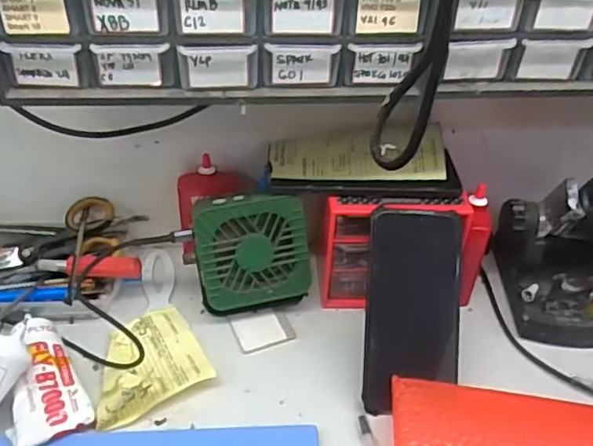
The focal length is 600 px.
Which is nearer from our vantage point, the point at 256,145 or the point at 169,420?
the point at 169,420

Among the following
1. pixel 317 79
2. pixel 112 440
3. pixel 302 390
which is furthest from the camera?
pixel 302 390

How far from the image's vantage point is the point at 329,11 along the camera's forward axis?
1.269 ft

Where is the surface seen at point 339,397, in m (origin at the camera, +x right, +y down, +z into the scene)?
(0.035, 0.144, 0.496)

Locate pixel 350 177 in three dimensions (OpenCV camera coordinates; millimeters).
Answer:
(47, -40, 524)

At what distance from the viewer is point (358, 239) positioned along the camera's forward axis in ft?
1.79

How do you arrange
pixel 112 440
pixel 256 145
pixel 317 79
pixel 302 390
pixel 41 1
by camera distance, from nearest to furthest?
pixel 41 1 → pixel 317 79 → pixel 112 440 → pixel 302 390 → pixel 256 145

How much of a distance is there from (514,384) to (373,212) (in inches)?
7.27

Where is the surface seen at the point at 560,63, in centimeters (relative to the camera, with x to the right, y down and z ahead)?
(18.9, -11.4, 43.0)

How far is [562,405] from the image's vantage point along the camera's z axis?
489mm

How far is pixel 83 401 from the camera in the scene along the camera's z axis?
46.7cm

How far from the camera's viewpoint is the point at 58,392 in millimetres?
465

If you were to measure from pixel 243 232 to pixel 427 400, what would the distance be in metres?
0.21

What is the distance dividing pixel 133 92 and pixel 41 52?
61 millimetres

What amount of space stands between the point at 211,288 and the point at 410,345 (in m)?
0.18

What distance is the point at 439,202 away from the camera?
1.713 ft

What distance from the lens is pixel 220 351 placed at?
1.750 feet

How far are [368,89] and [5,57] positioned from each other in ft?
0.79

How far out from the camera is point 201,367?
1.654 ft

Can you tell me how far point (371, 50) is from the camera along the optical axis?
40.6 centimetres

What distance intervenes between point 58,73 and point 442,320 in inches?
13.59

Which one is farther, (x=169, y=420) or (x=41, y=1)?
(x=169, y=420)

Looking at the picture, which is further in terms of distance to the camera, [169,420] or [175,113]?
[175,113]
